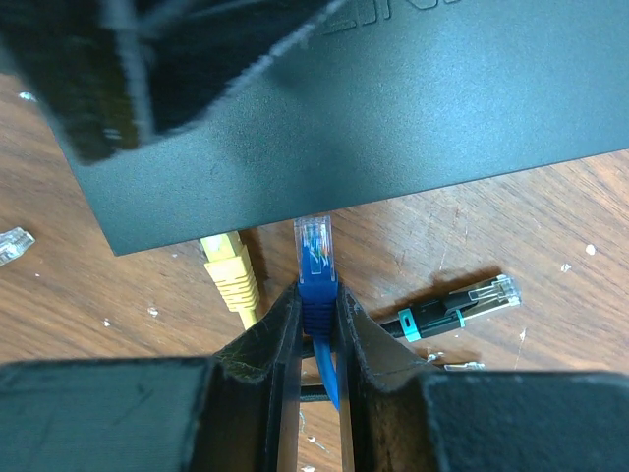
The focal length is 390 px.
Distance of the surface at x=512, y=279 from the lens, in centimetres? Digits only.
13.9
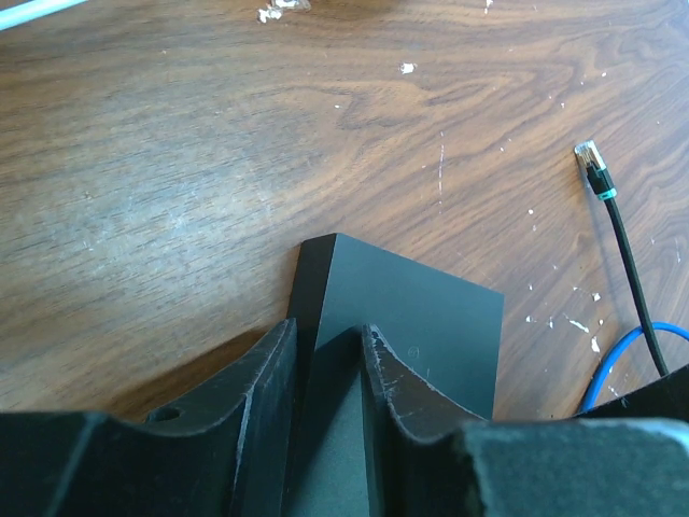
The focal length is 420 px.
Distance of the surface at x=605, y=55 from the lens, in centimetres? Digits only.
35.0
